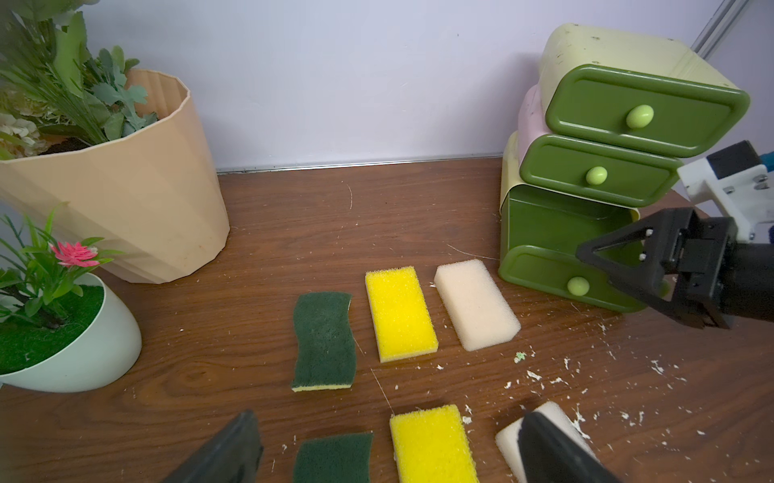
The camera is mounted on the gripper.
If you want to line up with the small white pot seen at [98, 358], is it a left or a right move?
left
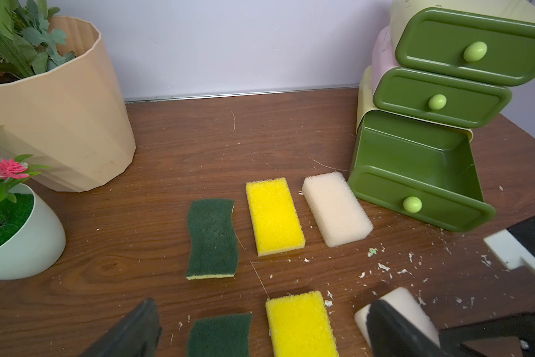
If you want to line up with the yellow sponge seen at [279, 236], is it a left or a right move?
right
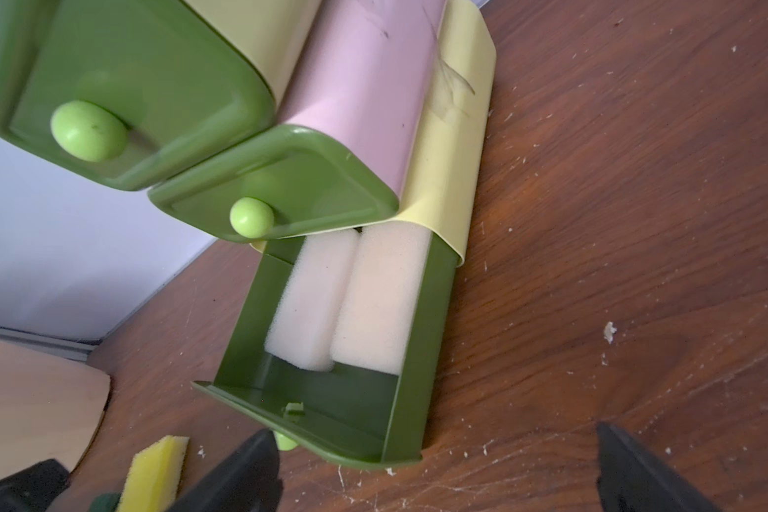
If you want to line up with the yellow sponge, is it a left or a right move?
left
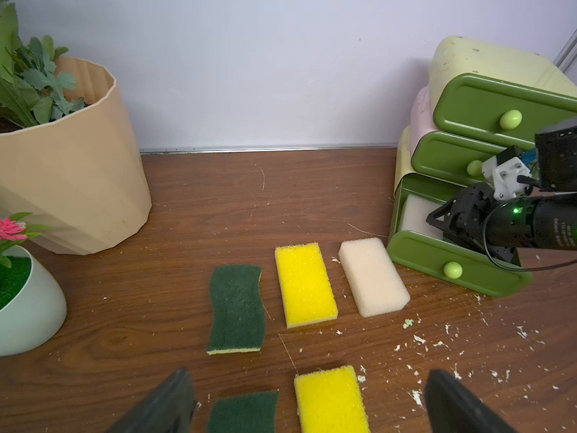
If you want to line up with the pale sponge seen at [380, 293], is it a left or a right move?
right
